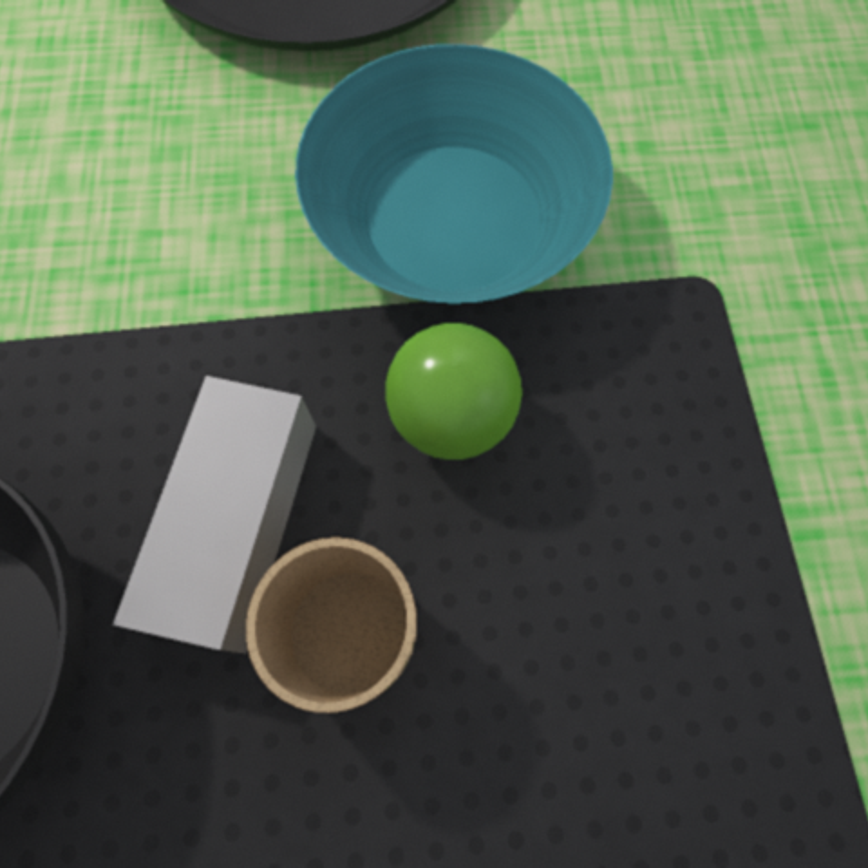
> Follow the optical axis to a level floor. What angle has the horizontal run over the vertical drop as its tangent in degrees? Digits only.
20
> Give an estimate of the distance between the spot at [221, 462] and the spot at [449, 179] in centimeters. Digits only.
18.8
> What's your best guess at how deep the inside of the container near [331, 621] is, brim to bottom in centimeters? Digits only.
4.9
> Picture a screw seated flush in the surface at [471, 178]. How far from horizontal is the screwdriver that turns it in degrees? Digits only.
90
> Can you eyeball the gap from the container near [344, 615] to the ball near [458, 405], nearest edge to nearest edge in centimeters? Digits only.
4.8
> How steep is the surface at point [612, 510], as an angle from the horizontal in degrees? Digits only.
0
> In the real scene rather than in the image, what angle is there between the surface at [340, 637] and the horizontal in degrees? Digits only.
0
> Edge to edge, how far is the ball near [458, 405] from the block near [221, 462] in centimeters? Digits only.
3.4
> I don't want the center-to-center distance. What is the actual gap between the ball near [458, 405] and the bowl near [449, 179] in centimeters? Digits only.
0.9
